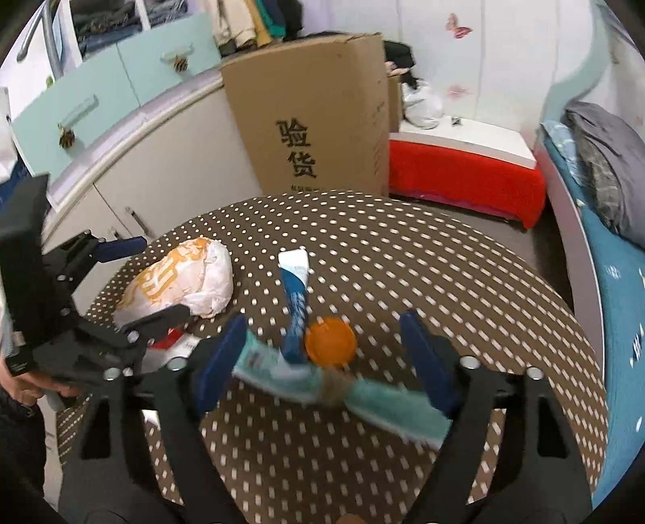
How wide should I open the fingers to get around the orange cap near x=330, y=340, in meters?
~0.032 meters
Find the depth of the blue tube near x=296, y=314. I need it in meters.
~0.156 meters
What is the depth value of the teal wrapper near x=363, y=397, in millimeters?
~119 millimeters
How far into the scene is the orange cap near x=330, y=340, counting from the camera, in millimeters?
~139 millimeters
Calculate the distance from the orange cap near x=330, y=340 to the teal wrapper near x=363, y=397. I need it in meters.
~0.039 meters
